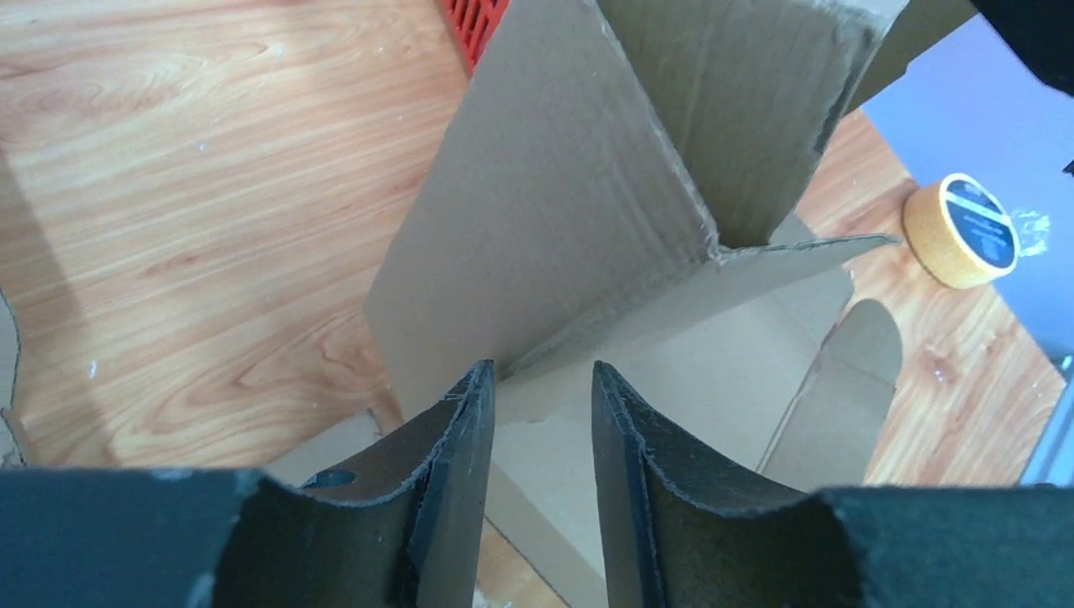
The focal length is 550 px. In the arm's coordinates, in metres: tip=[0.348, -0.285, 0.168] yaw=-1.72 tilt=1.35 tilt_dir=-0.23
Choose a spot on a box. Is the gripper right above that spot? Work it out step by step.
Box: at (606, 241)
Going straight down, the gripper lands at: (541, 373)
Offset right in the picture ≈ -0.002 m
Offset up in the picture ≈ 0.017 m
Picture right, in the arm's axes = (cos(yaw), sin(yaw)) = (cos(-1.72), sin(-1.72)) = (-0.149, -0.989)
Picture up, in the arm's axes = (-sin(yaw), cos(yaw)) = (0.989, -0.149)
Move = offset right × picture right + offset up × picture up = -0.002 × (-0.149, -0.989) + 0.017 × (0.989, -0.149) = (0.017, -0.001) m
Target = tip + move = (0.348, -0.285) + (0.017, -0.001) = (0.365, -0.286) m
Distance to move = √(0.017² + (-0.001)²) = 0.017 m
Lined up (within 0.02 m)? 0.017 < 0.02, so yes
